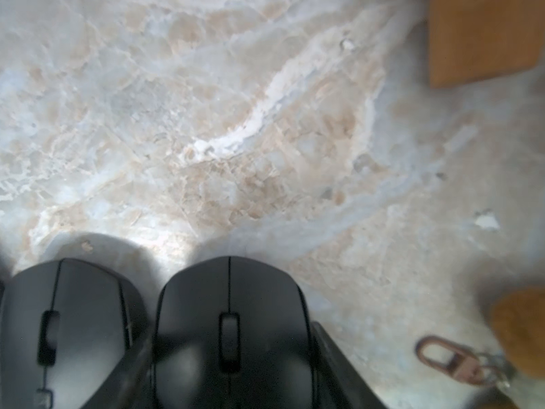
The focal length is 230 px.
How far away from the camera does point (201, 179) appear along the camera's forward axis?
0.087m

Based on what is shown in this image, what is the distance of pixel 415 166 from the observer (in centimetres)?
8.9

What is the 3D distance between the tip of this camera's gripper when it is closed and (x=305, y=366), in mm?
33

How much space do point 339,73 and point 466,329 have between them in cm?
10.4

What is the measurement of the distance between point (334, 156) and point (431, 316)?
7.1 cm

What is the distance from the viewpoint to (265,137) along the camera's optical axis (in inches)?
3.34

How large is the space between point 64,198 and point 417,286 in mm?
147

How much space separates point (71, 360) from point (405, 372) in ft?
0.433

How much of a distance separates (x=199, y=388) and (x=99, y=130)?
9.1 cm

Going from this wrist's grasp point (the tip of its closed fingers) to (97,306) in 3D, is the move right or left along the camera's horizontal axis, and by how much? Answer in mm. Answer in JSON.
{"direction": "left", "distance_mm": 53}

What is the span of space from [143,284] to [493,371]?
0.145 metres

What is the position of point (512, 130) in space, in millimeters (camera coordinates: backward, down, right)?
(-88, -23, 78)

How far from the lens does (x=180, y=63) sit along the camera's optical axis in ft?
0.259

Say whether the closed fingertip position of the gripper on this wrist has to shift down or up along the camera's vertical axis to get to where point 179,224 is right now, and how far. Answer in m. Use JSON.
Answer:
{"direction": "up", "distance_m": 0.043}

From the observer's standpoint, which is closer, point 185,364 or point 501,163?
point 185,364

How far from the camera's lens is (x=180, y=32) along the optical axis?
0.253 ft

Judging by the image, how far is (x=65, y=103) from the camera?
79mm

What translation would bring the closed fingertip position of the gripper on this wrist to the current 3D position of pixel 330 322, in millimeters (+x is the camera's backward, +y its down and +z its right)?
(-5, -5, 36)

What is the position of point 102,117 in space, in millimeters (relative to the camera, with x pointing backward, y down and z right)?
(-81, -31, -66)

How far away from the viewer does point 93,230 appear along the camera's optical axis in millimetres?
89

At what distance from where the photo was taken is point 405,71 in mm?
82

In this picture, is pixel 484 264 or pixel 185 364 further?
pixel 484 264

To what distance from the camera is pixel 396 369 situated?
104 millimetres

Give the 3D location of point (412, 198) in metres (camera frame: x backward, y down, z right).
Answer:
(-0.091, -0.002, 0.050)
